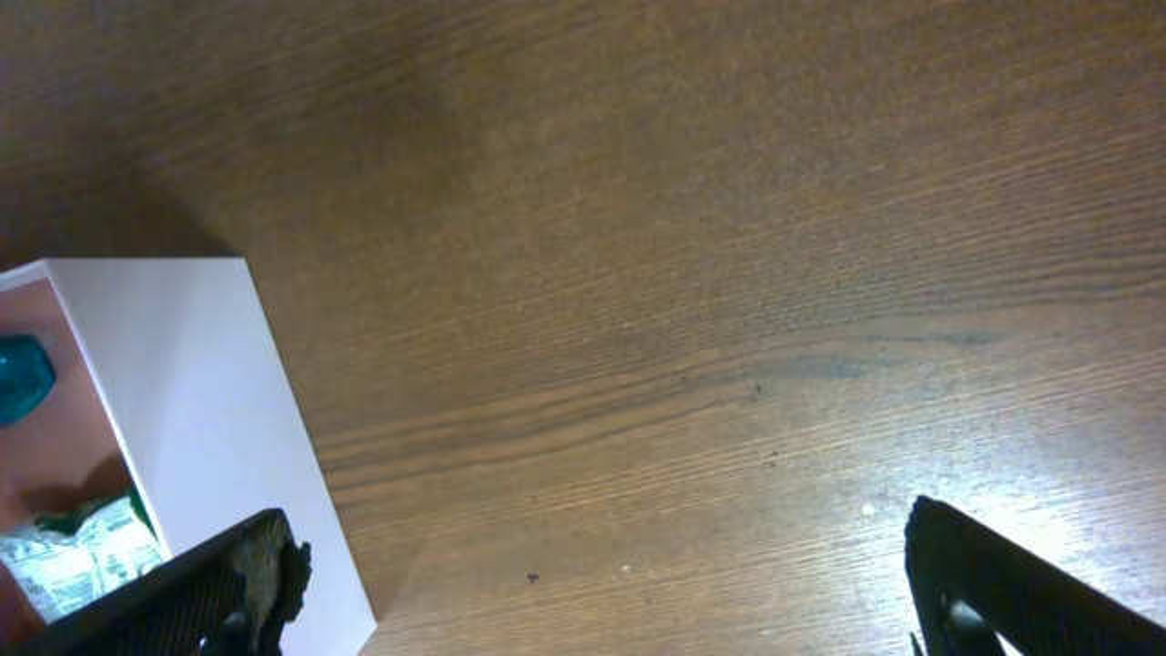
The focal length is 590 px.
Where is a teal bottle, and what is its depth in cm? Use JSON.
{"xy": [33, 363], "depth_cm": 28.1}
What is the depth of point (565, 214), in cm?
25.5
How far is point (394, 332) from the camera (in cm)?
27.0
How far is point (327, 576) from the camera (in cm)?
26.8
